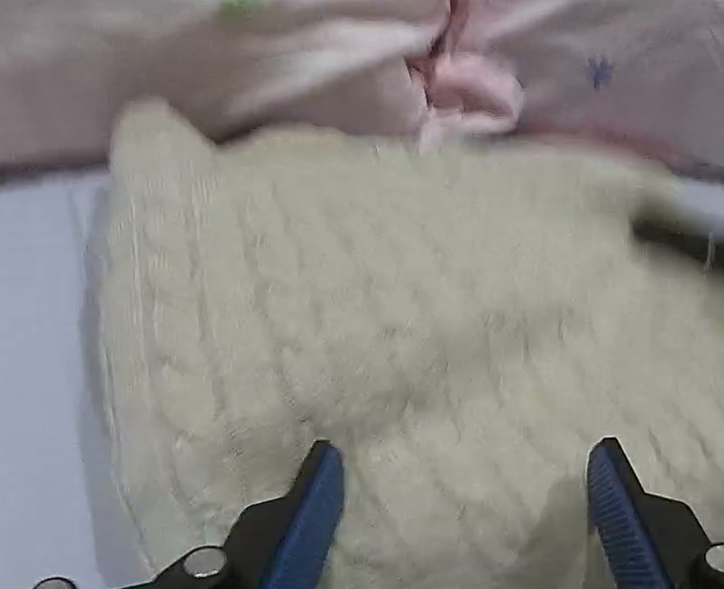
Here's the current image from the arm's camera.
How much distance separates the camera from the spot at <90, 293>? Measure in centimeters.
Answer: 20.6 cm
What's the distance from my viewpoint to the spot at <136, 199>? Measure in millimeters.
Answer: 187 mm
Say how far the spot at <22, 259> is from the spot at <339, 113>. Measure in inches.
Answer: 7.4 in
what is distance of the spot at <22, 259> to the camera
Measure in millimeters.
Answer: 209 mm
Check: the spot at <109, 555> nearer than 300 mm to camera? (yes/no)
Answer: Yes
